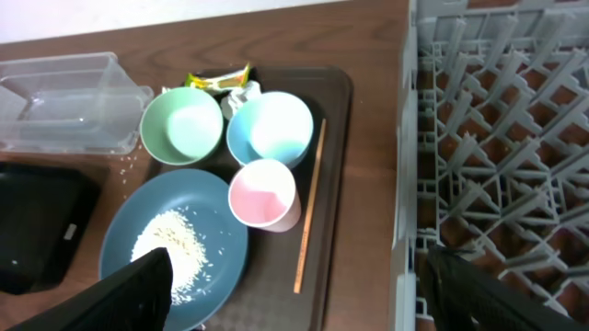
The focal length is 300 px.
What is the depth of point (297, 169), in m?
0.42
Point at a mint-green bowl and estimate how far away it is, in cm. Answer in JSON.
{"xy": [180, 128], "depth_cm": 47.4}
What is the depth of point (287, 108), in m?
0.43
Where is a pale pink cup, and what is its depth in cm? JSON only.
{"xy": [264, 202], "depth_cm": 39.9}
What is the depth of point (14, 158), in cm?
57.0
